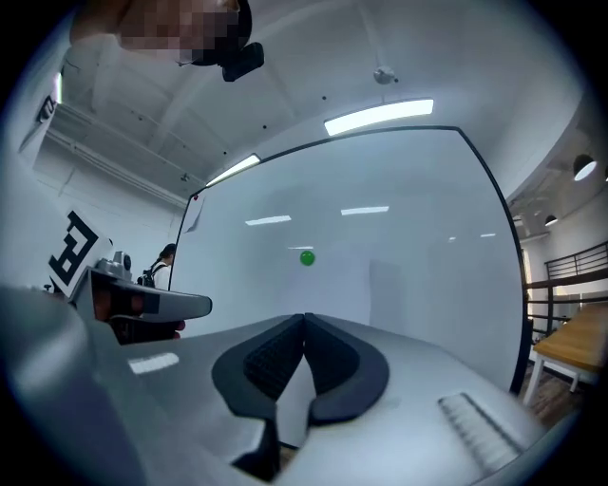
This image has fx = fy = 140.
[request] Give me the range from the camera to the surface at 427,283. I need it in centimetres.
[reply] 20.8 cm.
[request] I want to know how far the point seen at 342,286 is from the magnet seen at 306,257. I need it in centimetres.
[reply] 9.4 cm.
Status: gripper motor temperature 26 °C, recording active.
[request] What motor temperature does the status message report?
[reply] 26 °C
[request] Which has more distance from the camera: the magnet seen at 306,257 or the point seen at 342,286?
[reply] The magnet.
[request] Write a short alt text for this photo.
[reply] Fisheye view from a gripper facing a large whiteboard with a green dot on it, in a bright room with a white ceiling.
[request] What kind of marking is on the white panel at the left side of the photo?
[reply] It has a bold black, blocky pattern like a printed fiducial marker.
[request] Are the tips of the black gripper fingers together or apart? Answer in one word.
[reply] Together
